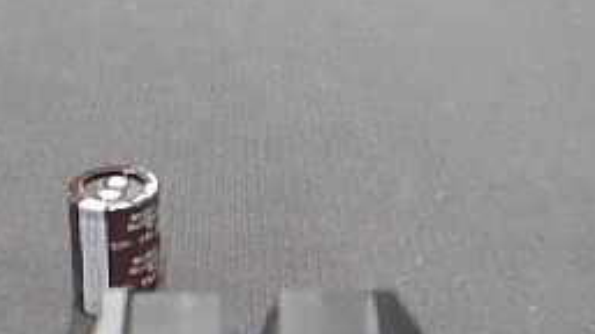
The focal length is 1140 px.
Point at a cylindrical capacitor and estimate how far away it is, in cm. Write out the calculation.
Pixel: (116, 237)
Edge pixels: (72, 241), (157, 237)
Span in pixels = √((157 − 72)² + (241 − 237)²) = 85 px
Physical span ≈ 2.7 cm
Depth = focal length × physical span / span in pixels = 1140 × 2.7 / 85 = 36.2 cm
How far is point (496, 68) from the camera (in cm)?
55.5
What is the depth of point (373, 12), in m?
0.624
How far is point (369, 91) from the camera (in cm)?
53.4
